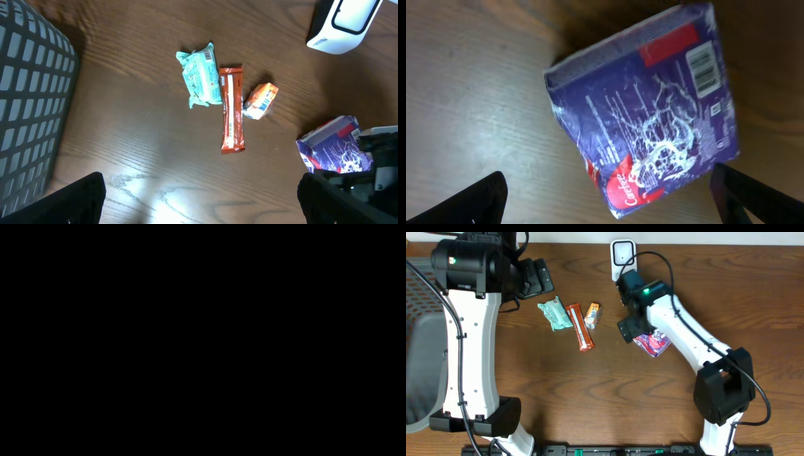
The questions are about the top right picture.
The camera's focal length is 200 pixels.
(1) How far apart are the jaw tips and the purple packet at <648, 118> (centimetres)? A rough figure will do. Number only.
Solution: 6
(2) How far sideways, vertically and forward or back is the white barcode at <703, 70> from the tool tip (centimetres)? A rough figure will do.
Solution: right: 6; up: 4; forward: 6
